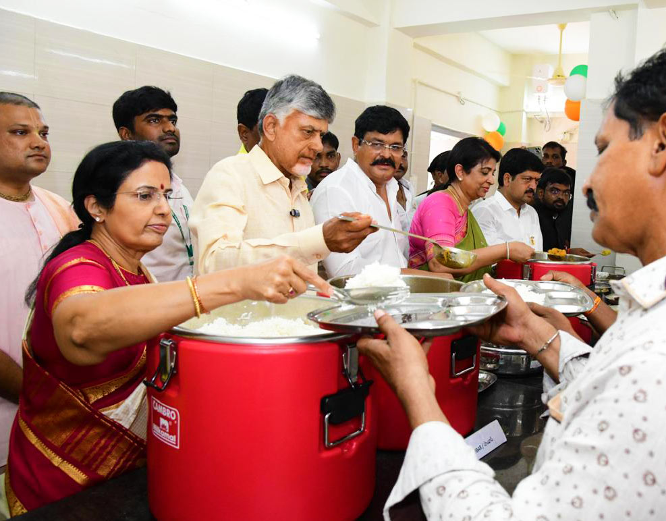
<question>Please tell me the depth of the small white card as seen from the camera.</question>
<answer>The photo places the small white card at a depth of 1.78m.</answer>
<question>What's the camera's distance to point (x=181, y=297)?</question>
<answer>The camera is separated from point (x=181, y=297) by 1.53m.</answer>
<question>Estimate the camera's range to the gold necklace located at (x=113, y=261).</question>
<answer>The photo places the gold necklace located at (x=113, y=261) at a depth of 1.86m.</answer>
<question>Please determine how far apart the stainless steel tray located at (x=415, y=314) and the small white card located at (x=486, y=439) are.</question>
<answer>The stainless steel tray located at (x=415, y=314) and the small white card located at (x=486, y=439) sit about 0.38m from each other.</answer>
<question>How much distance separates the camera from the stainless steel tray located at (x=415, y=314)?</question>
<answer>The estimated depth of the stainless steel tray located at (x=415, y=314) from the camera is 1.56m.</answer>
